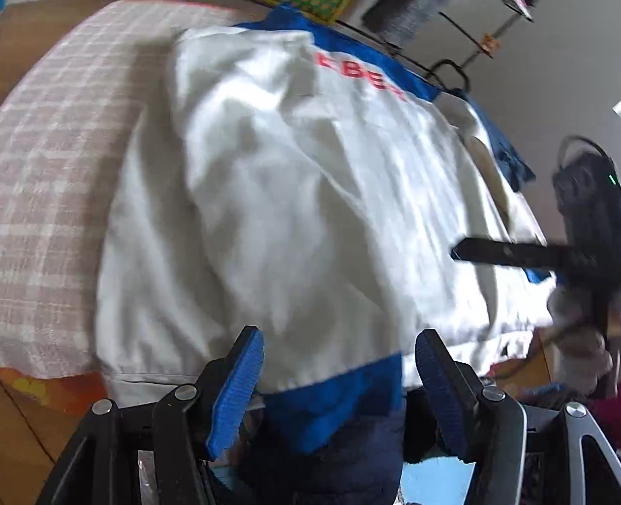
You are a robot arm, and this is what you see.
Tell me which of the spot at [536, 138] and the spot at [343, 57] sits nearer to the lens. The spot at [343, 57].
14 centimetres: is the spot at [179, 115] farther than that from the camera? Yep.
I'm trying to tell which is farther from the camera, the spot at [383, 23] or the spot at [245, 304]. The spot at [383, 23].
